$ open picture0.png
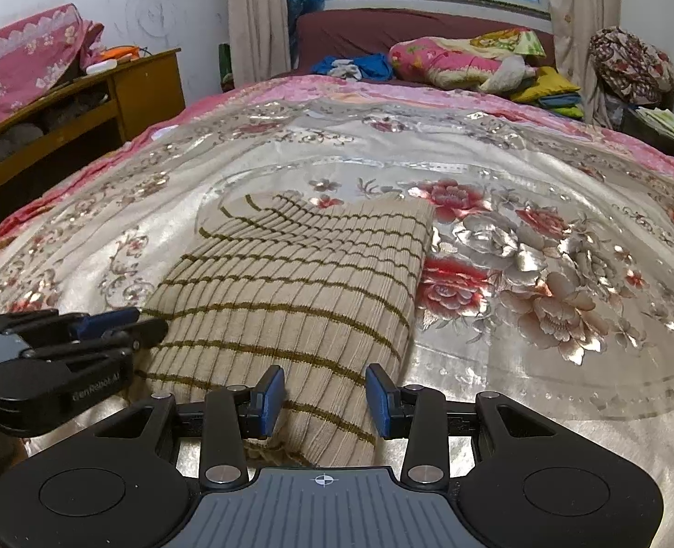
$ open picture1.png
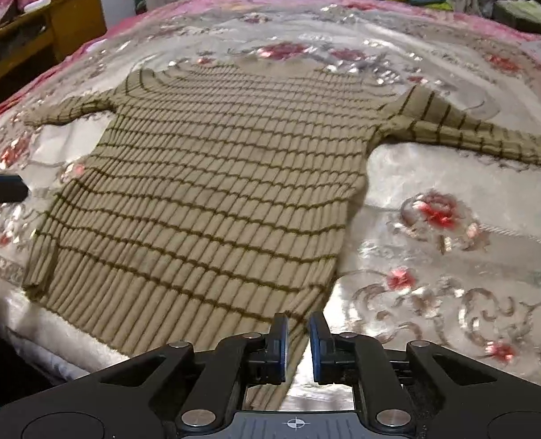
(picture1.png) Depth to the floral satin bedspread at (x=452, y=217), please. 295 mm.
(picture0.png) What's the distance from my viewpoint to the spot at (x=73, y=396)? 115 mm.
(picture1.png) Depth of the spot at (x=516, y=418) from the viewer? 43 mm.
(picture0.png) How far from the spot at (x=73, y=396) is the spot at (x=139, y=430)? 85 mm.
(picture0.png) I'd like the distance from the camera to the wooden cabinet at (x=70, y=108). 858 mm.
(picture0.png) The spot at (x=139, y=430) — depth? 69 mm.
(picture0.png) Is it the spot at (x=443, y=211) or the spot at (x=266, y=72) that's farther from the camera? The spot at (x=266, y=72).
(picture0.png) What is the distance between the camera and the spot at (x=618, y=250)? 355 mm.
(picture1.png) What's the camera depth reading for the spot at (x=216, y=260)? 275 mm.
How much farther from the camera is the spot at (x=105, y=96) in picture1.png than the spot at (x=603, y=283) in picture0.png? 166 mm.
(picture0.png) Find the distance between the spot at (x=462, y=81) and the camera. 1328 mm.
